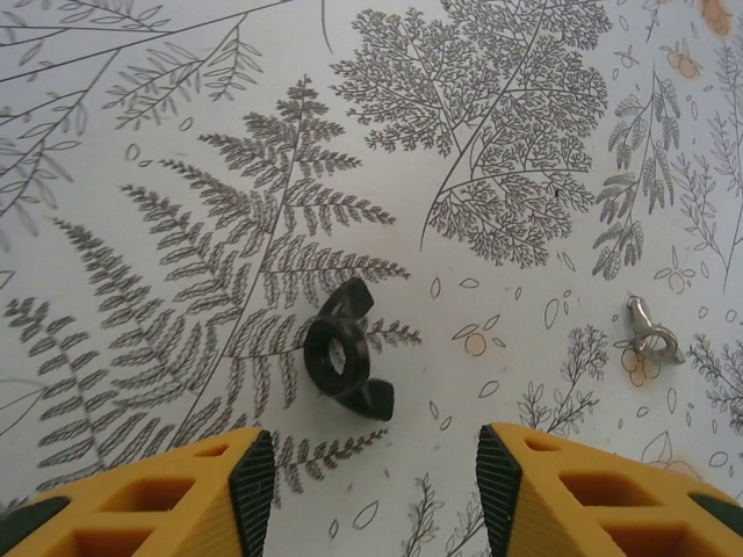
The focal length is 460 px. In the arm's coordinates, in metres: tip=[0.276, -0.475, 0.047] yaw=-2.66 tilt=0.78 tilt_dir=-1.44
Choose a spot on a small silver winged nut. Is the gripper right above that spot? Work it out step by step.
Small silver winged nut: at (650, 337)
Spot straight below the gripper: (338, 439)
Gap right in the image ≈ 0.111 m
Gap up in the image ≈ 0.030 m
Image right, in the arm's axes = (cos(yaw), sin(yaw)) = (cos(-2.66), sin(-2.66)) = (-0.886, -0.463)
Image up, in the arm's axes = (-sin(yaw), cos(yaw)) = (0.463, -0.886)
Move = gap right × image right + gap up × image up = 0.111 × (-0.886, -0.463) + 0.030 × (0.463, -0.886) = (-0.084, -0.078) m
Goal = tip + move = (0.276, -0.475) + (-0.084, -0.078) = (0.192, -0.553) m
Length of the move = √((-0.084)² + (-0.078)²) = 0.115 m
Lined up (within 0.02 m)? 0.115 ≥ 0.02, so no
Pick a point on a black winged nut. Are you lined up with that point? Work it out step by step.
Black winged nut: at (346, 363)
Spot straight below the gripper: (338, 439)
Gap right in the image ≈ -0.001 m
Gap up in the image ≈ 0.019 m
Image right, in the arm's axes = (cos(yaw), sin(yaw)) = (cos(-2.66), sin(-2.66)) = (-0.886, -0.463)
Image up, in the arm's axes = (-sin(yaw), cos(yaw)) = (0.463, -0.886)
Move = gap right × image right + gap up × image up = -0.001 × (-0.886, -0.463) + 0.019 × (0.463, -0.886) = (0.010, -0.016) m
Goal = tip + move = (0.276, -0.475) + (0.010, -0.016) = (0.286, -0.491) m
Length of the move = √(0.010² + (-0.016)²) = 0.019 m
Lined up (within 0.02 m)? 0.019 < 0.02, so yes
